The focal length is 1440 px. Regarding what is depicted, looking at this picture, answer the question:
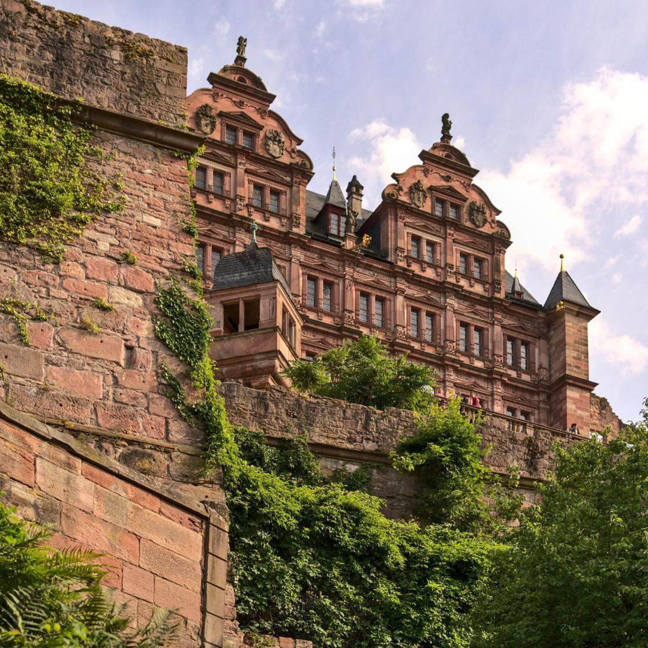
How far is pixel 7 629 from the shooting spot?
10164mm

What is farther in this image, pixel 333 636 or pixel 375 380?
pixel 375 380

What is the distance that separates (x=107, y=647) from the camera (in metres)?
10.4

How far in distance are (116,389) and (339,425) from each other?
9.87m

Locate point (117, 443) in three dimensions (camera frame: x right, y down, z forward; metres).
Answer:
(-2.29, 1.32, 15.93)

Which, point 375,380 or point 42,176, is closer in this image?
point 42,176

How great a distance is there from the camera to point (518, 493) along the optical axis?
2786cm

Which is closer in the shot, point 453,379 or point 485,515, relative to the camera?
point 485,515

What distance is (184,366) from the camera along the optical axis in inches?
661

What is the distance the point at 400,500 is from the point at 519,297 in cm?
3072

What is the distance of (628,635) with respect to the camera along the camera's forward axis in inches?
674

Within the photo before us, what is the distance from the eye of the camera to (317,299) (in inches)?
1912

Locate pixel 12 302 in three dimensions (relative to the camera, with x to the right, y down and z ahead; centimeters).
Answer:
(-352, -24, 1623)

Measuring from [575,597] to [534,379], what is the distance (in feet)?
114

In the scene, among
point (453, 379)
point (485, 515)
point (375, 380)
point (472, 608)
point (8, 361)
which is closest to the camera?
point (8, 361)

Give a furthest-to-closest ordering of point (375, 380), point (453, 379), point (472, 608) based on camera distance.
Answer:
point (453, 379) → point (375, 380) → point (472, 608)

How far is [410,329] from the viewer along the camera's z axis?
1987 inches

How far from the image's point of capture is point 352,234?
50.4 meters

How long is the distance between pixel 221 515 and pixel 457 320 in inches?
1456

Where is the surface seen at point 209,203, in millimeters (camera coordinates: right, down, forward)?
(-3741, -3957, 47031)

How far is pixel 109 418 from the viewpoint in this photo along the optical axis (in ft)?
52.5

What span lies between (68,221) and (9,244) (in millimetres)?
812

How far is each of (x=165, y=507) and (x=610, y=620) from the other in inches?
241
